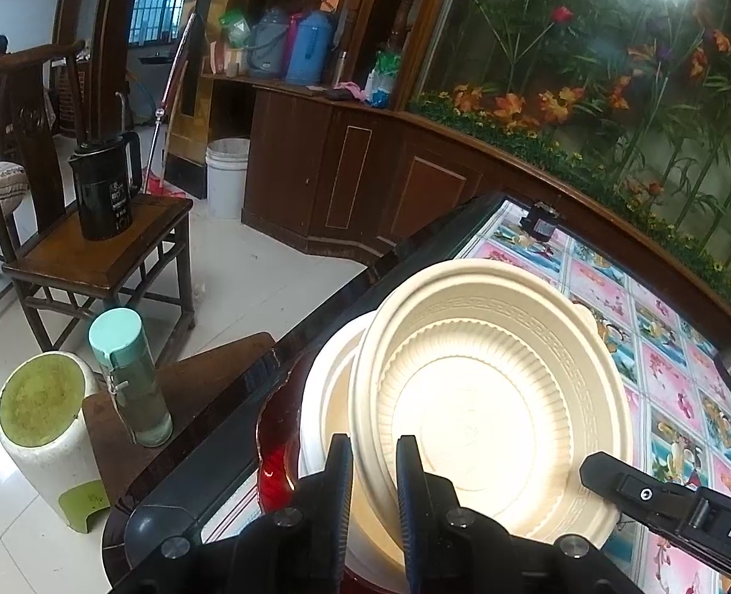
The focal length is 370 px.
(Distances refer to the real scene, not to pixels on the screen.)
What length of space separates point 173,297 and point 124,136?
2.117 ft

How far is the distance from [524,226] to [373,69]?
3.420 feet

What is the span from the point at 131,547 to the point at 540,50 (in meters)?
1.569

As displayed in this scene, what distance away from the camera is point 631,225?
1121mm

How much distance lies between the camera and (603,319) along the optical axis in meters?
0.453

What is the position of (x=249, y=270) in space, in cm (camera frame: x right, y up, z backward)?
(-48.8, 12.1, -151.9)

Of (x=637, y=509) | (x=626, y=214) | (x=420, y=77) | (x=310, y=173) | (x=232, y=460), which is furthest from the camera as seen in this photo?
(x=310, y=173)

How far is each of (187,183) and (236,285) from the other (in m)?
0.927

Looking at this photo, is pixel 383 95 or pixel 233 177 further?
pixel 233 177

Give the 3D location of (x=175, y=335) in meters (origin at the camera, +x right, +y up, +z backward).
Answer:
(-0.614, -0.107, -1.089)

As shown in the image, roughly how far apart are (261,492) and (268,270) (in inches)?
56.88

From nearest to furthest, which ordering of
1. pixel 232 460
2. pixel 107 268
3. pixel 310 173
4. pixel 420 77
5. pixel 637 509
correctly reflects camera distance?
pixel 637 509 → pixel 232 460 → pixel 107 268 → pixel 420 77 → pixel 310 173

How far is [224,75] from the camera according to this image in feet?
4.750

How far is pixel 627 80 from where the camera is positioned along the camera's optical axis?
0.901 meters

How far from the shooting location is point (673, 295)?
3.580ft

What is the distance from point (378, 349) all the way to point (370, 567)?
8.0 cm

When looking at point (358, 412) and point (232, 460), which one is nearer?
point (358, 412)

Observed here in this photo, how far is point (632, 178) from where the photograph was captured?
108.7cm

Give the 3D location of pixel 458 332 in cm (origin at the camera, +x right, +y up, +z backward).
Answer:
(4.6, -1.7, -17.9)

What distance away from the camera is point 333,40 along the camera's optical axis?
51.44 inches

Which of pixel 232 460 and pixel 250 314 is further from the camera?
pixel 250 314

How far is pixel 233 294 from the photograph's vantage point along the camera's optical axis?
4.539 feet

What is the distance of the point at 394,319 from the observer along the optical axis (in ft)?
0.467
